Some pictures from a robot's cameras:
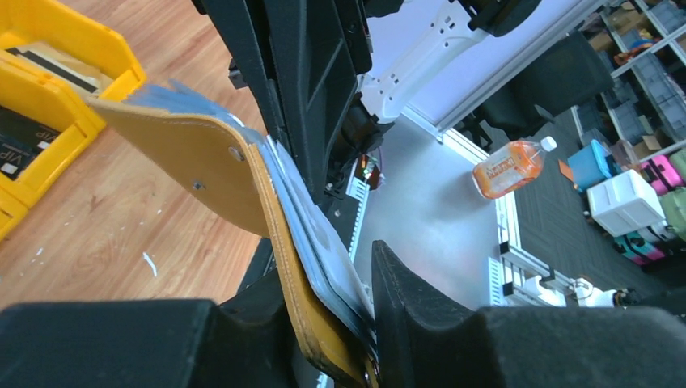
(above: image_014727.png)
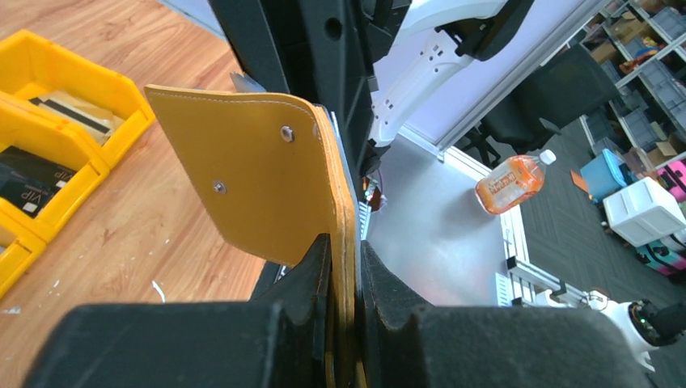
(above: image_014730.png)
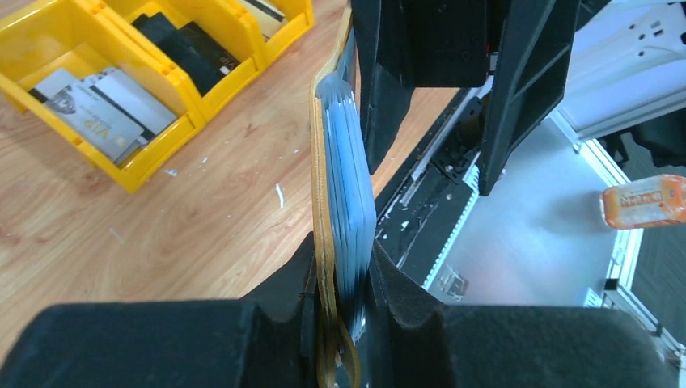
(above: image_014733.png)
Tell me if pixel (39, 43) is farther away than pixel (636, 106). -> no
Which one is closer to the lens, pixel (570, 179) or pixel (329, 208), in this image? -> pixel (329, 208)
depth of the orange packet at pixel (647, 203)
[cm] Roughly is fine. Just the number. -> 72
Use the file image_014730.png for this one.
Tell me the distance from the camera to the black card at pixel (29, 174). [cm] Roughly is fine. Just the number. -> 43
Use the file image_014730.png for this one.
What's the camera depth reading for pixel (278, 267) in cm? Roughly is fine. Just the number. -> 55
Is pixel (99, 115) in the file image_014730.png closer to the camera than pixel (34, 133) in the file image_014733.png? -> no
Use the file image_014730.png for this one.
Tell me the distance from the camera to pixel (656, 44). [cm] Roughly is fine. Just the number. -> 448
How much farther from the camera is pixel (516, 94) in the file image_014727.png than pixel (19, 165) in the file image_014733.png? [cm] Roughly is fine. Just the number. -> 207
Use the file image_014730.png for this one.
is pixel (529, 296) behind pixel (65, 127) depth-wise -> yes
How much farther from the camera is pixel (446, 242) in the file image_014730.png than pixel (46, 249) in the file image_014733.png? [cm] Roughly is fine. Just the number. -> 41
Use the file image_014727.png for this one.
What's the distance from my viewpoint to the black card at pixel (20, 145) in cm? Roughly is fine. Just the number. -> 39
